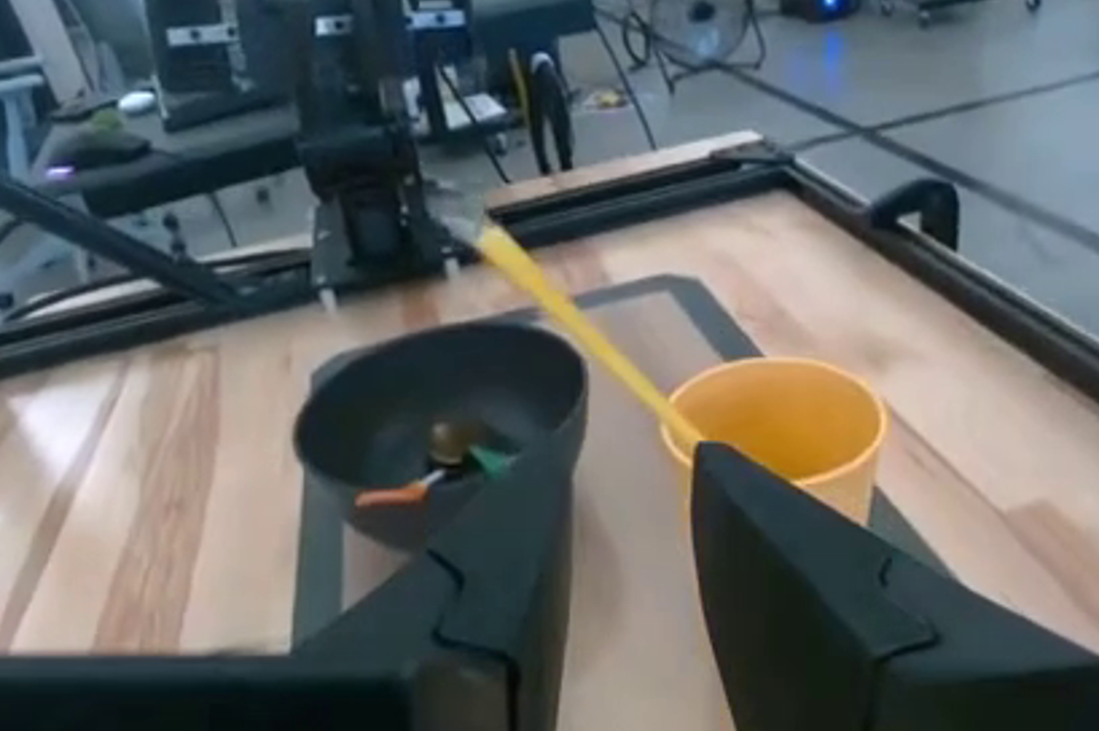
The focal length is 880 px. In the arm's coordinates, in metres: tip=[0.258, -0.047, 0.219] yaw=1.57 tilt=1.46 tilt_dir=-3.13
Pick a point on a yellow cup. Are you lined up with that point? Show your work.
Yellow cup: at (769, 436)
Where the gripper would land, going straight down: below the image
Offset right in the image: about 0.058 m
Offset up in the image: about 0.216 m
Image right, in the arm's axes = (cos(yaw), sin(yaw)) = (cos(1.57), sin(1.57)) = (0.001, 1.000)
Image up, in the arm's axes = (-sin(yaw), cos(yaw)) = (-1.000, 0.001)
Move = offset right * image right + offset up * image up = 0.058 * (0.001, 1.000) + 0.216 * (-1.000, 0.001) = (-0.216, 0.058) m
New position = tip + move = (0.258, -0.047) + (-0.216, 0.058) = (0.042, 0.011) m
Distance to move = sqrt((-0.216)^2 + 0.058^2) = 0.224 m
Lined up (within 0.02 m)? 0.224 >= 0.02, so no
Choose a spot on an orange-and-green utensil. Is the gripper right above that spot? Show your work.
Orange-and-green utensil: at (420, 485)
Where the gripper would land, going straight down: below the image
Offset right in the image: about -0.089 m
Offset up in the image: about 0.207 m
Image right, in the arm's axes = (cos(yaw), sin(yaw)) = (cos(1.57), sin(1.57)) = (0.001, 1.000)
Image up, in the arm's axes = (-sin(yaw), cos(yaw)) = (-1.000, 0.001)
Move = offset right * image right + offset up * image up = -0.089 * (0.001, 1.000) + 0.207 * (-1.000, 0.001) = (-0.207, -0.089) m
New position = tip + move = (0.258, -0.047) + (-0.207, -0.089) = (0.051, -0.136) m
Distance to move = sqrt((-0.207)^2 + (-0.089)^2) = 0.225 m
Lined up (within 0.02 m)? 0.225 >= 0.02, so no
